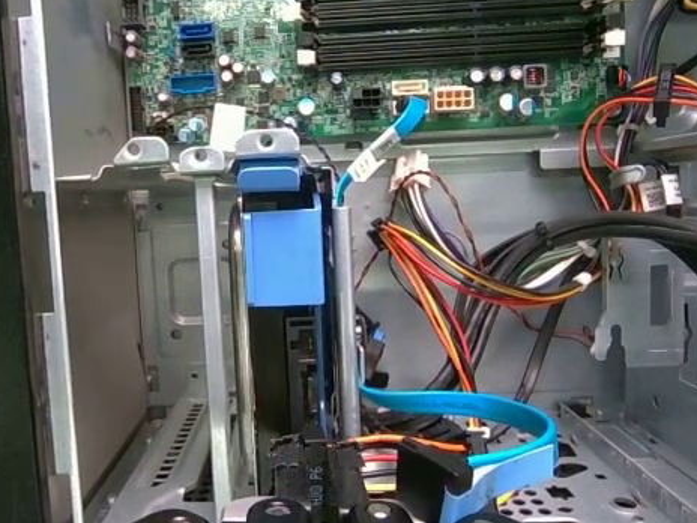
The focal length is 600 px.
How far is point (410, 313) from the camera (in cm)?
32.1
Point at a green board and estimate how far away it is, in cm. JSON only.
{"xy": [248, 11], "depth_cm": 29.9}
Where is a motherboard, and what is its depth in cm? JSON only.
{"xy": [308, 3], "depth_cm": 29.1}
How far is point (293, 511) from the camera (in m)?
0.11
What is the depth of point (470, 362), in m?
0.26
